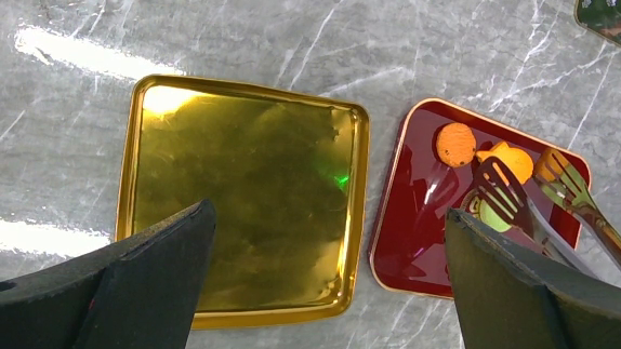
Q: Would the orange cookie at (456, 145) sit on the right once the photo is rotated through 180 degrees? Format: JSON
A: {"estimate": "no"}
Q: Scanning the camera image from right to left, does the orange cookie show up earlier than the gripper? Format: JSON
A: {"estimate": "yes"}
